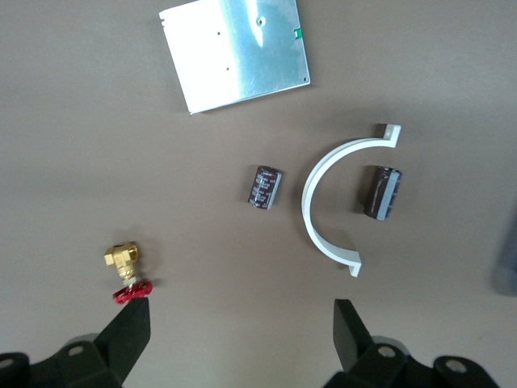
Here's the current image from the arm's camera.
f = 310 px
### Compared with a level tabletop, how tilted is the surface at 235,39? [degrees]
About 1 deg

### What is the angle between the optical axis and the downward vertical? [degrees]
About 19 deg

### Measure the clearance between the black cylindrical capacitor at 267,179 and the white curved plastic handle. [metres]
About 0.030m

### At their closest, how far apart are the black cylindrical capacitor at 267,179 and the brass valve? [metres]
About 0.170m

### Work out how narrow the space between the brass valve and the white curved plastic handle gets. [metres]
About 0.226m

